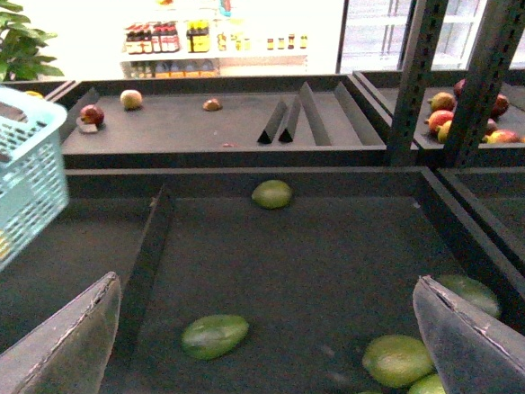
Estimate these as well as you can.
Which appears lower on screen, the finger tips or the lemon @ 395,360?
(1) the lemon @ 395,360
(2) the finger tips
(1) the lemon @ 395,360
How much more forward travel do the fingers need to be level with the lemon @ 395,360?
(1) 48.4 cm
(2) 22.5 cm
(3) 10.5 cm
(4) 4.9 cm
(2) 22.5 cm
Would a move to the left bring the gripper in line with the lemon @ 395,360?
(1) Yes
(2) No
(2) No
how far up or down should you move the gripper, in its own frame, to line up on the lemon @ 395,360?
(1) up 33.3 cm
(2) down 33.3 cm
(2) down 33.3 cm
